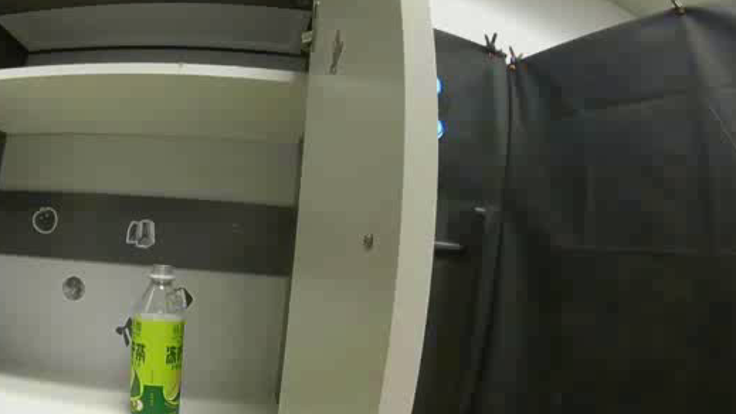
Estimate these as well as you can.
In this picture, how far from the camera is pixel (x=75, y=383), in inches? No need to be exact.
21 inches
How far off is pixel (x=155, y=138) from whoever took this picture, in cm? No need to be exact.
67 centimetres
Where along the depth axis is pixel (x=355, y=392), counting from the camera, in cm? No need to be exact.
19 centimetres
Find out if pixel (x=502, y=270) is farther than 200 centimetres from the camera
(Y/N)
N
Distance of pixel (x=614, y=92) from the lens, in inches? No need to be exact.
40 inches
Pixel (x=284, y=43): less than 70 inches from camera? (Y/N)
Y
